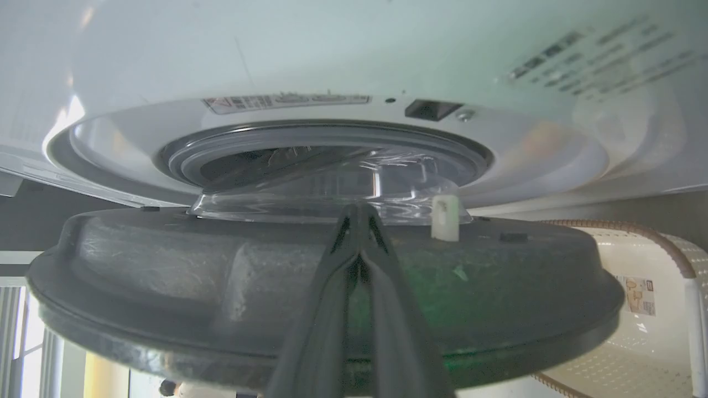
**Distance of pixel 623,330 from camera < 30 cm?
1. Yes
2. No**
2

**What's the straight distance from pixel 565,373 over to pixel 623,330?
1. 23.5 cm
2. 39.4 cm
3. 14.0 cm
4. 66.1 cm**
3

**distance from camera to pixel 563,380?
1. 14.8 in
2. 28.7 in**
1

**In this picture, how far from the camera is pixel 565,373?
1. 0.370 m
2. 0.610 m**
1

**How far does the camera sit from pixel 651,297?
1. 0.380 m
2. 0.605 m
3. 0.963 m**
1

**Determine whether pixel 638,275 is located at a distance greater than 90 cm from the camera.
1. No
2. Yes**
1

